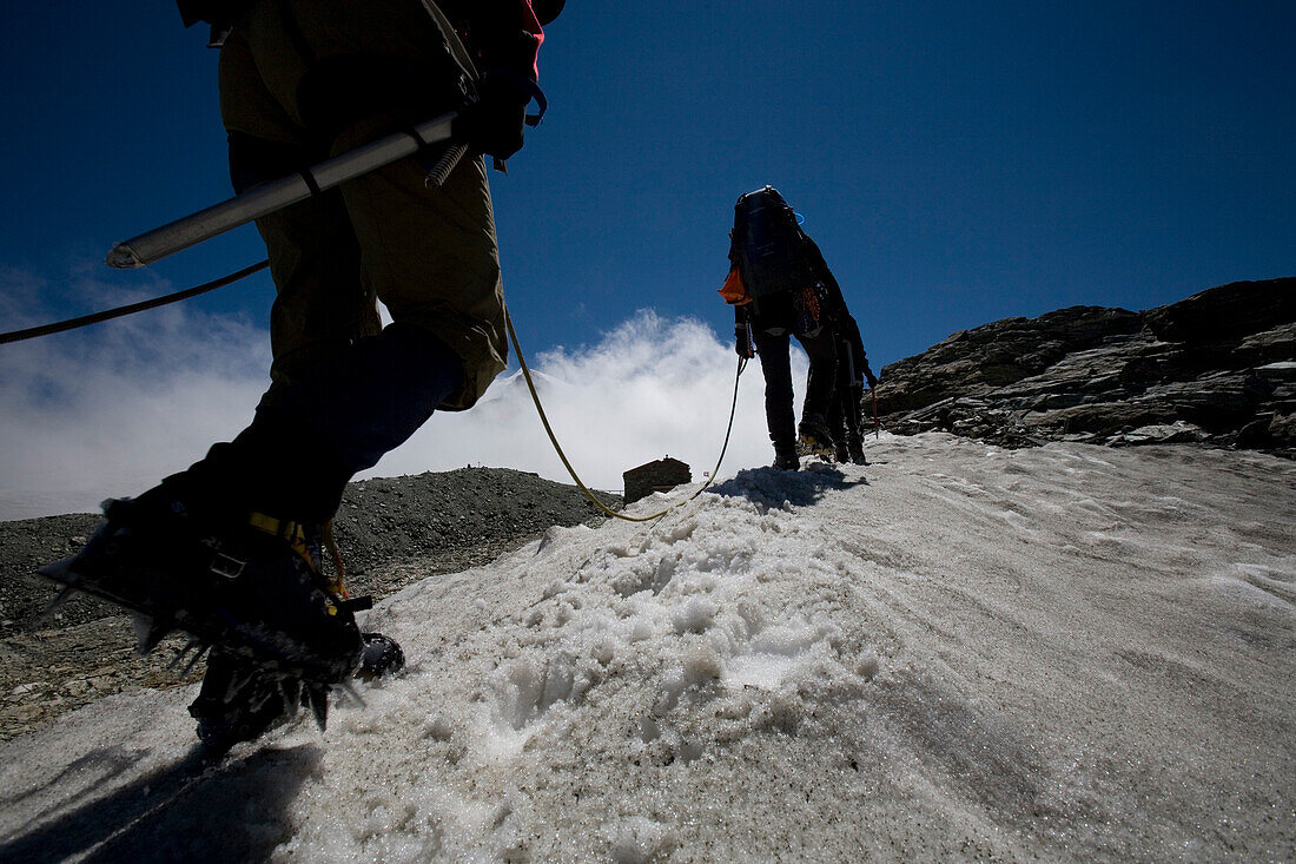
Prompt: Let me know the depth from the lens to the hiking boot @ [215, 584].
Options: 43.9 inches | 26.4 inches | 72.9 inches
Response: 26.4 inches

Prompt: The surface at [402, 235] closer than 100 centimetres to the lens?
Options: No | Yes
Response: Yes

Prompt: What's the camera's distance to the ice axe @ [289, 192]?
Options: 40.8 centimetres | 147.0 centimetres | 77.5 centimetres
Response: 77.5 centimetres

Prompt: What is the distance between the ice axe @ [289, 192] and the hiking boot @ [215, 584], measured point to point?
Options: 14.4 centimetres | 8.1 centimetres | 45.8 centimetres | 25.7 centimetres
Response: 45.8 centimetres

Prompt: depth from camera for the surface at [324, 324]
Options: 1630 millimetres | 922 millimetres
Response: 922 millimetres

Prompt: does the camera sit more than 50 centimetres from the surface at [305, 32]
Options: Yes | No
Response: Yes

